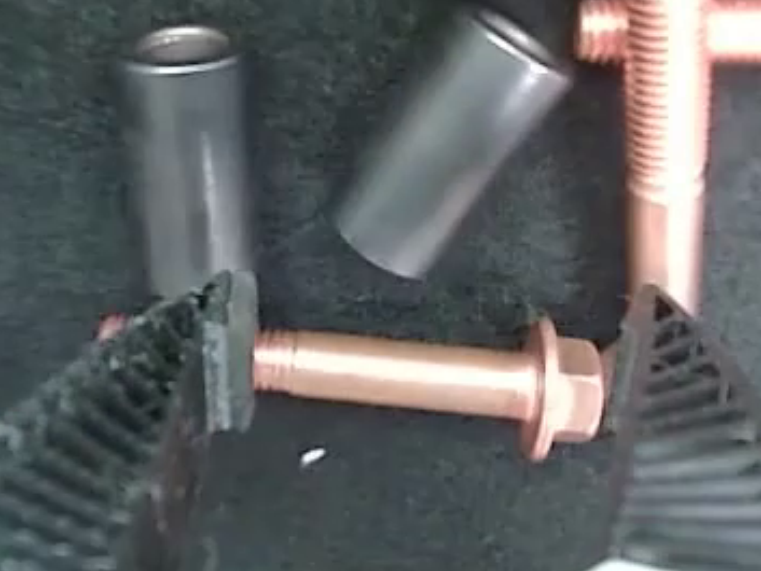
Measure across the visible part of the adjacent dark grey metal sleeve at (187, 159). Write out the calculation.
Real size ≈ 1.8 cm
Opposite edges: (127, 165), (243, 155)
Size in pixels = sqrt((243 - 127)^2 + (165 - 155)^2) = 116 px
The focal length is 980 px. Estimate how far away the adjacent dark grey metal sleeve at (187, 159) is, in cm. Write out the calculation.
Distance from the camera = focal length * real size / size in pixels = 980 * 1.8 / 116 = 15.2 cm
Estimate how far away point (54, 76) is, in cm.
15.5
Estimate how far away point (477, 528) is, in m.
0.19
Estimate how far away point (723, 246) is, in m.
0.16
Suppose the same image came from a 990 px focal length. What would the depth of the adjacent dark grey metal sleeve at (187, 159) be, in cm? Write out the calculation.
Distance from the camera = focal length * real size / size in pixels = 990 * 1.8 / 116 = 15.4 cm
